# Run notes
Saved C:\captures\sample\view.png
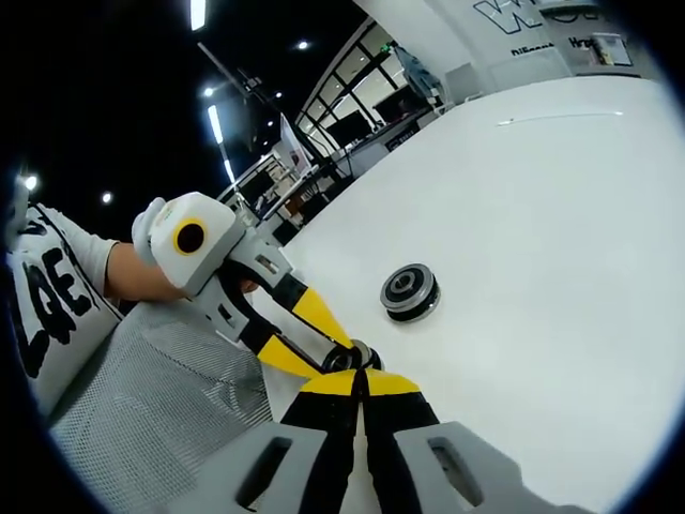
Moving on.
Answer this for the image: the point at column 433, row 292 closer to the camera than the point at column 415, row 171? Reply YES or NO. YES
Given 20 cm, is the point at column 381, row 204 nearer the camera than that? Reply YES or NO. NO
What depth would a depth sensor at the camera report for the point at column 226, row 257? 15.0 cm
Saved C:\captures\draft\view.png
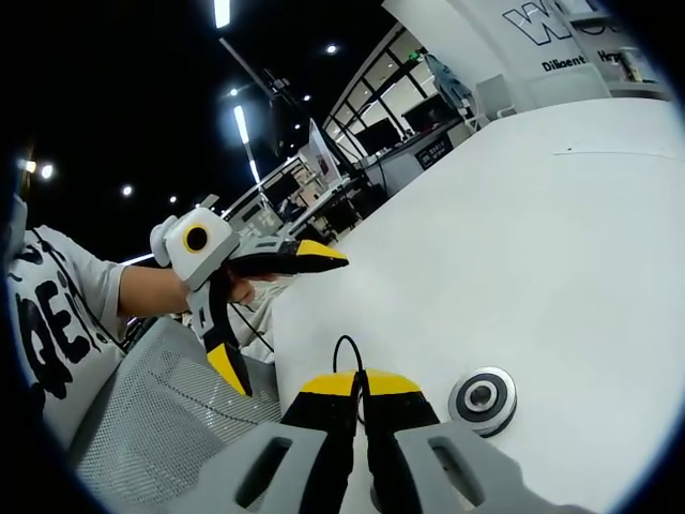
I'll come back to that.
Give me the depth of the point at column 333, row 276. 45.3 cm
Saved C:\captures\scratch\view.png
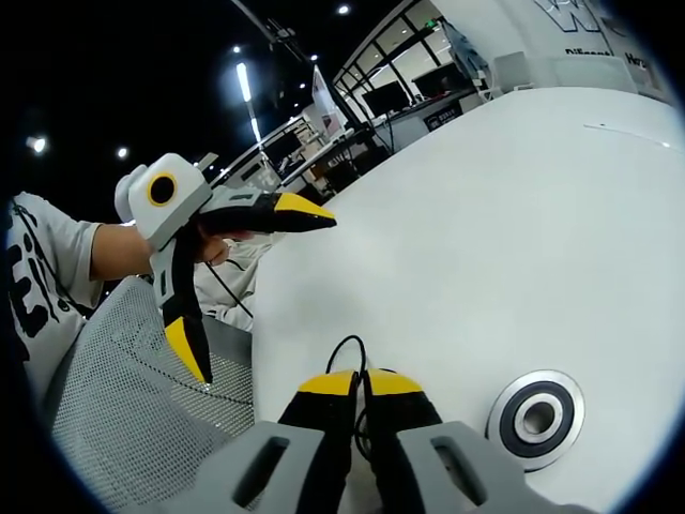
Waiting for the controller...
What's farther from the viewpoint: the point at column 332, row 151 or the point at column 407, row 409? the point at column 332, row 151
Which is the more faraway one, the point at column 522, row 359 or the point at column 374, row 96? the point at column 374, row 96
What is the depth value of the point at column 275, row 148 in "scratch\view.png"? 273.8 cm
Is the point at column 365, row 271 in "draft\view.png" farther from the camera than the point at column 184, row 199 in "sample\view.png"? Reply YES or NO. YES
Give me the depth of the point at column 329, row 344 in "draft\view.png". 27.3 cm
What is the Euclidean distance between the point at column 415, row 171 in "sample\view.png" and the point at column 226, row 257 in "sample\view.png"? 38.4 cm
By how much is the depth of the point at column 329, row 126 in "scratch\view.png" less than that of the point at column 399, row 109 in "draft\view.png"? 241.4 cm
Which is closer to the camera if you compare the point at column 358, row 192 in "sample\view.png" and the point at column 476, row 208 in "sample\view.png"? the point at column 476, row 208 in "sample\view.png"
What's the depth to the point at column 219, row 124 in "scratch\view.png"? 284.9 cm
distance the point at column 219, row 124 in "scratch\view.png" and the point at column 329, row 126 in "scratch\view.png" 361.7 cm
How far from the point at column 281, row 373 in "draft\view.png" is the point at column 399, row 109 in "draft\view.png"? 403.9 cm
